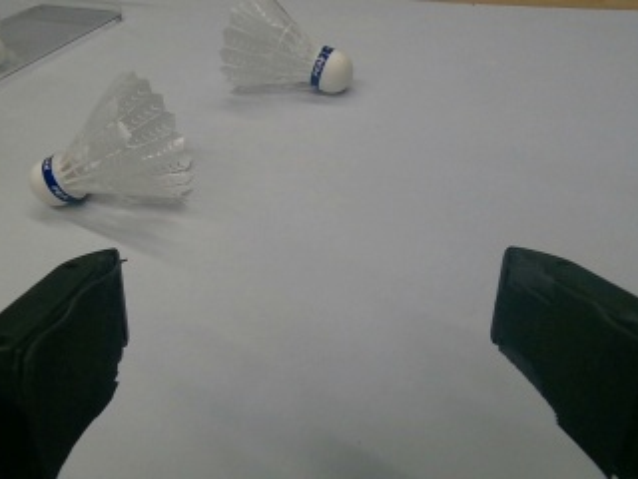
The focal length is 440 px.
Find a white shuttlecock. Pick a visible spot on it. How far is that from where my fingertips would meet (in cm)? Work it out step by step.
Where the fingertips would meet: pixel (306, 264), depth ~ 11.2 cm
White shuttlecock: pixel (272, 54), depth ~ 27.4 cm
Ahead = object depth - fingertip depth = 27.4 - 11.2 = 16.2 cm
Right of the fingertips ~ -0.9 cm
Down from the fingertips ~ -12.3 cm
Distance = sqrt(ahead**2 + right**2 + down**2) = sqrt(16.2**2 + (-0.9)**2 + (-12.3)**2) = 20.4 cm
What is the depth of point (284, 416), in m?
0.141
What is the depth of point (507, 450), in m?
0.126
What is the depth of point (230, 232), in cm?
20.5
